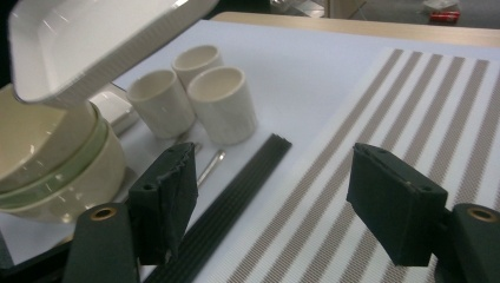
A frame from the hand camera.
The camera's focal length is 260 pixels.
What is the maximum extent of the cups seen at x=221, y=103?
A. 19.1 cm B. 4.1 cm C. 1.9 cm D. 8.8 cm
D
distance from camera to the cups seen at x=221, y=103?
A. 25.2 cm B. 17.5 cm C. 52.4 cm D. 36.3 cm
A
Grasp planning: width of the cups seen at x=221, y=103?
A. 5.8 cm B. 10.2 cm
A
